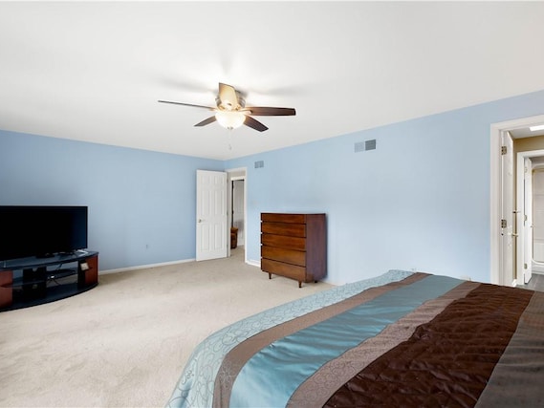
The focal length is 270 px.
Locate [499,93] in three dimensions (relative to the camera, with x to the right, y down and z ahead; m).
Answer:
(2.24, -1.09, 2.53)

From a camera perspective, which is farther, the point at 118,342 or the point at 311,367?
the point at 118,342

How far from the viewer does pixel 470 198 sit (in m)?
2.84

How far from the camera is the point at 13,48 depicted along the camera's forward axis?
1.98 metres

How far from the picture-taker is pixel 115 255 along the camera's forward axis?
16.5 ft

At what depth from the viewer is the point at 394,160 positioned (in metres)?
3.47

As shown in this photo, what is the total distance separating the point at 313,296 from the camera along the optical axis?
162cm

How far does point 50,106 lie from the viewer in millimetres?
3094

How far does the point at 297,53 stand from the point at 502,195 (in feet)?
8.45

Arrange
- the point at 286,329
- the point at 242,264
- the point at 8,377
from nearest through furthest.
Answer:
the point at 286,329, the point at 8,377, the point at 242,264

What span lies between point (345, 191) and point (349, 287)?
243 centimetres

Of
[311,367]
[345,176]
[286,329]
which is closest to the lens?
[311,367]

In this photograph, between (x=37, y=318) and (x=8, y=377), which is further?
(x=37, y=318)

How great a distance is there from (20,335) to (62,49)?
2.59 m

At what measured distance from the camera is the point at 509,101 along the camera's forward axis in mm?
2628

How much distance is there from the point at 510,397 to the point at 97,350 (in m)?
2.79

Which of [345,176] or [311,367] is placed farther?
[345,176]

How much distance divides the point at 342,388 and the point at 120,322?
9.35 ft

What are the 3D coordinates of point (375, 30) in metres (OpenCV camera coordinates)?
(0.66, -1.10, 1.67)

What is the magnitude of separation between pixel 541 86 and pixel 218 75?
295 cm

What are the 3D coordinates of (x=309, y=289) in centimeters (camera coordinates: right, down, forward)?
(57, 127, 397)

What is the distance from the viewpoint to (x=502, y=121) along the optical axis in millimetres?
2660

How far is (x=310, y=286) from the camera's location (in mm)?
4109
